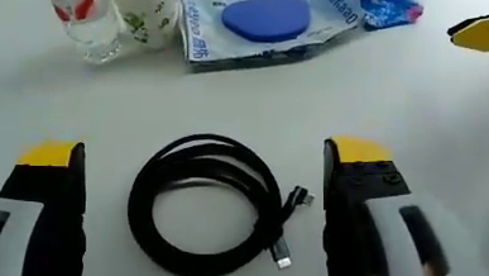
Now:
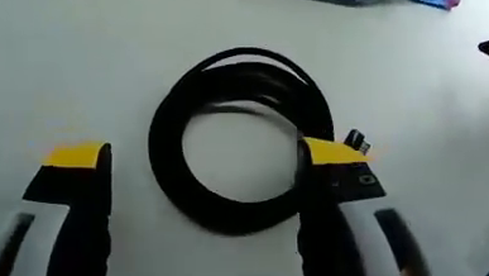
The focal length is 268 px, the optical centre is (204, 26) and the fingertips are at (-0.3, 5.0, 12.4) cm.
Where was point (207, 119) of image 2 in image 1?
[171, 195]
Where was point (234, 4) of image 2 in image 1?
[185, 91]
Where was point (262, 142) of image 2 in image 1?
[220, 206]
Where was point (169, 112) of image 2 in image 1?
[139, 194]
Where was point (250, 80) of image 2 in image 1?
[202, 160]
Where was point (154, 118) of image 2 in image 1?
[128, 200]
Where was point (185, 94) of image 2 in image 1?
[148, 177]
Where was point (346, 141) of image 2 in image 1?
[291, 196]
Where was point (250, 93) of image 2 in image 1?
[204, 170]
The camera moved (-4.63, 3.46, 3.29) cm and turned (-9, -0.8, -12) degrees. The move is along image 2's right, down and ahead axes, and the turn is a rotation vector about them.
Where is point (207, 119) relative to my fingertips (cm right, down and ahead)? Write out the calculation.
Same point in image 1: (171, 195)
Lens distortion: too large to triangulate
Estimated depth ~ 15.3 cm
Right of the camera ~ 0.2 cm
Down from the camera ~ 5.5 cm
Offset = (right, down, depth) - fingertips = (0.2, 5.5, 15.3) - (-0.3, 5.0, 12.4) = (0.5, 0.5, 2.9) cm
Would closing now pinch that exact spot? no
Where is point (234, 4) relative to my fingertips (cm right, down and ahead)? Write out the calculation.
Same point in image 1: (185, 91)
Lens distortion: small
Corrected for the turn = (185, 91) rotated by (9, 0.8, 12) degrees = (181, 43)
Parallax in x = 181 - 234 = -53 px
Pixels from centre = 181 - 204 = -23 px
Depth = (focal length * move right - pixels from centre * move ahead) / parallax = (268 * (-4.63) - (-23) * 3.29) / (-53) = (-1240.84 - (-75.67)) / (-53) = -1165.17 / (-53) = 22.0 cm
Right of the camera = (x - centre x) * depth / focal length = (234 - 204) * 22.0 / 268 = 2.5 cm
Down from the camera = (y - centre y) * depth / focal length = (4 - 26) * 22.0 / 268 = -1.8 cm
Offset = (right, down, depth) - fingertips = (2.5, -1.8, 22.0) - (-0.3, 5.0, 12.4) = (2.8, -6.8, 9.6) cm
Would closing now pinch that exact spot? no
